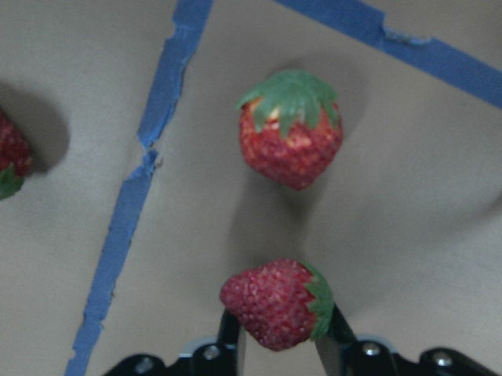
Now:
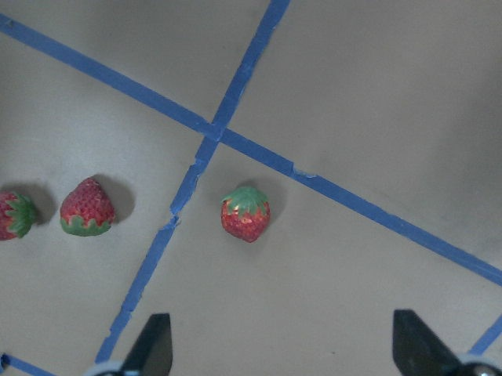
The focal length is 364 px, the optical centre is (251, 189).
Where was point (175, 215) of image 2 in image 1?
[150, 149]
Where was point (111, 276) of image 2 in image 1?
[56, 266]
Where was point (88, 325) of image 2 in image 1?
[37, 344]
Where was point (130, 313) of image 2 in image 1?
[100, 322]
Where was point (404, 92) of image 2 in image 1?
out of view
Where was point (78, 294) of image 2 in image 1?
[9, 298]
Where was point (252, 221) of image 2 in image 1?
[311, 141]
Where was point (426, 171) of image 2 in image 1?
out of view
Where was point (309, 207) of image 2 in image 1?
[413, 111]
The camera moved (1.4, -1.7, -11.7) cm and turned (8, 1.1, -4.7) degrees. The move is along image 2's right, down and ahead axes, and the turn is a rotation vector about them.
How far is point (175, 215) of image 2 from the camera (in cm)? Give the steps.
In image 1: (150, 149)
Lens distortion: small
With the camera's turn undone = (150, 149) rotated by (-8, -1.1, 4.7) degrees = (145, 191)
Disparity in x = 145 - 175 = -30 px
Pixels from centre = 145 - 251 = -106 px
Depth = (focal length * move right - pixels from centre * move ahead) / disparity = (364 * 1.4 - (-106) * (-11.7)) / (-30) = (509.6 - 1240.2) / (-30) = -730.6 / (-30) = 24.4 cm
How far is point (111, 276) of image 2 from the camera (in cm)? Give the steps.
In image 1: (56, 266)
Lens distortion: small
With the camera's turn undone = (56, 266) rotated by (-8, -1.1, 4.7) degrees = (31, 305)
Disparity in x = 31 - 111 = -80 px
Pixels from centre = 31 - 251 = -220 px
Depth = (focal length * move right - pixels from centre * move ahead) / disparity = (364 * 1.4 - (-220) * (-11.7)) / (-80) = (509.6 - 2574) / (-80) = -2064.4 / (-80) = 25.8 cm
